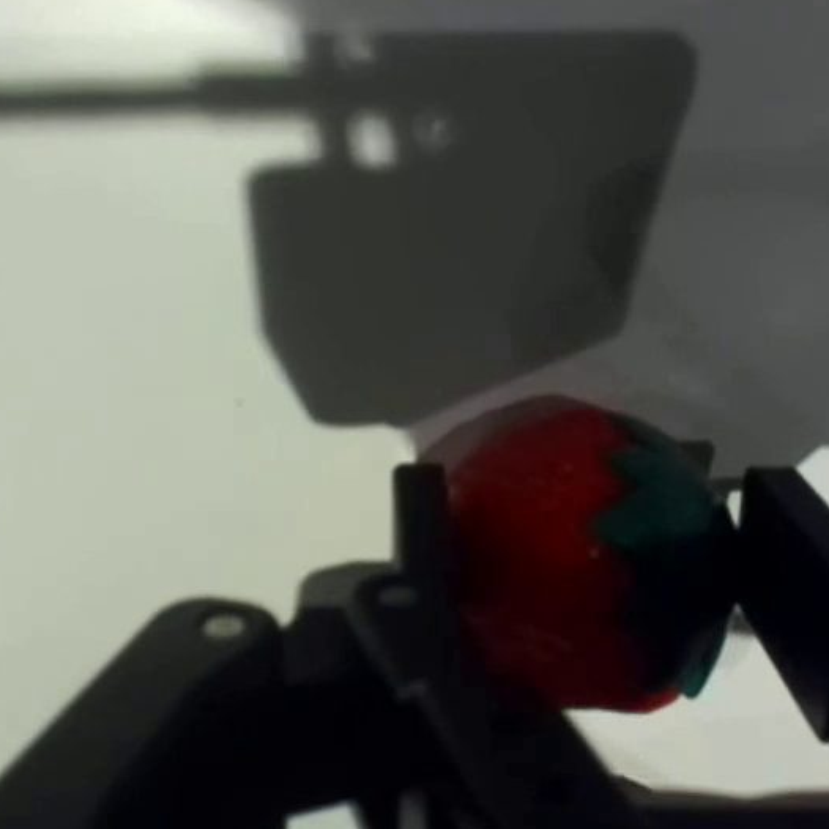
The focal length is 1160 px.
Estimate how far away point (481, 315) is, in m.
0.175
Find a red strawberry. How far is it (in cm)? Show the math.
Pixel: (536, 563)
Opposite edges: (587, 405), (603, 710)
Size in pixels = √((603 - 587)² + (710 - 405)²) = 305 px
Actual size ≈ 4.2 cm
Distance from the camera = focal length × actual size / size in pixels = 1160 × 4.2 / 305 = 16.0 cm
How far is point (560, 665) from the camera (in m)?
0.153
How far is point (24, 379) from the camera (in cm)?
18.3
